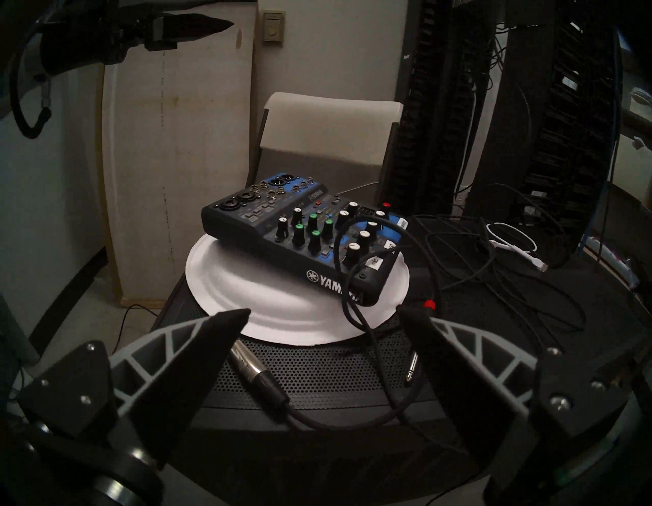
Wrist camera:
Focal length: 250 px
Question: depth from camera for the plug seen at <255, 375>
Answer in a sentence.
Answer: That's 0.157 m.

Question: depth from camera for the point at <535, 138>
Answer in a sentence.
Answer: That's 0.380 m.

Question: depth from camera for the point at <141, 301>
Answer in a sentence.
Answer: That's 1.029 m.

